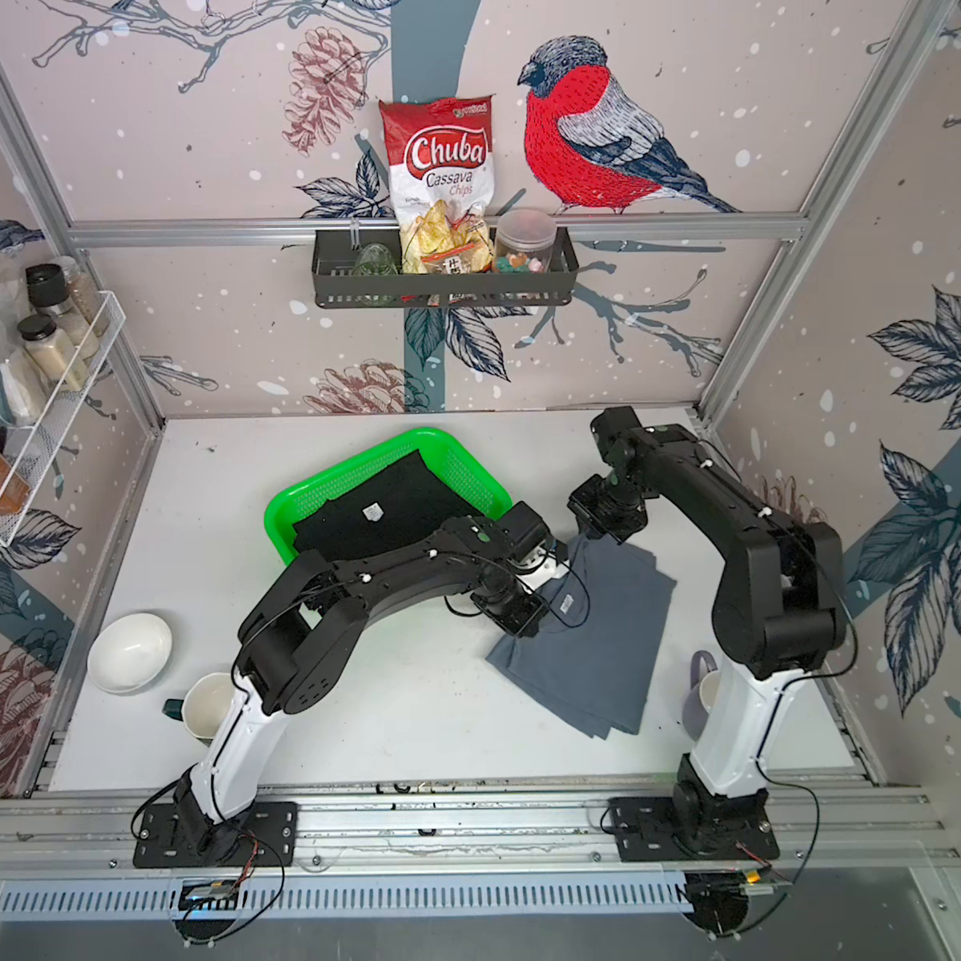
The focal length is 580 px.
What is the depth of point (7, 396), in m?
0.701
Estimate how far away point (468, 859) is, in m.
0.735
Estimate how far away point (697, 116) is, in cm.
85.4
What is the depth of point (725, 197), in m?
0.942
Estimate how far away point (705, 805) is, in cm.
65.1
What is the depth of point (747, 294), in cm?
109.1
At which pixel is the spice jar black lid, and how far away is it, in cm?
(47, 283), 79.9 cm
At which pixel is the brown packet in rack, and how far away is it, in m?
(2, 489), 0.656 m
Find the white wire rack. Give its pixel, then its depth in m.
(81, 362), 0.824 m
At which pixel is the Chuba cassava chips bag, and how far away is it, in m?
(443, 169), 0.807 m
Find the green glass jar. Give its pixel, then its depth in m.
(376, 257), 0.913 m
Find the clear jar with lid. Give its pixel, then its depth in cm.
(528, 236), 82.9 cm
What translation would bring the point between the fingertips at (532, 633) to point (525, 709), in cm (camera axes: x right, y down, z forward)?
-1.5, 10.4, -2.1
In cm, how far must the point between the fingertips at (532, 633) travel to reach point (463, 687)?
13.1
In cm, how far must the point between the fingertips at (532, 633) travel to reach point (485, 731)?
15.4
